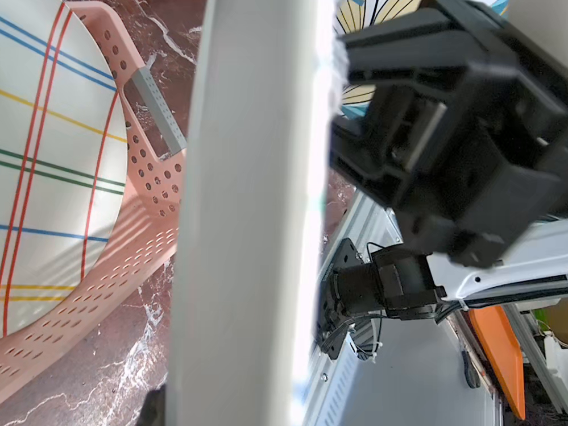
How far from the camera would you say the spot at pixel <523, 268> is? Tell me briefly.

Close to 19.2 inches.

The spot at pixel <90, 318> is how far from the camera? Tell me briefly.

Maybe 9.2 inches.

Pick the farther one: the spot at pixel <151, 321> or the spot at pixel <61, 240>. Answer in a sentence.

That would be the spot at pixel <151, 321>.

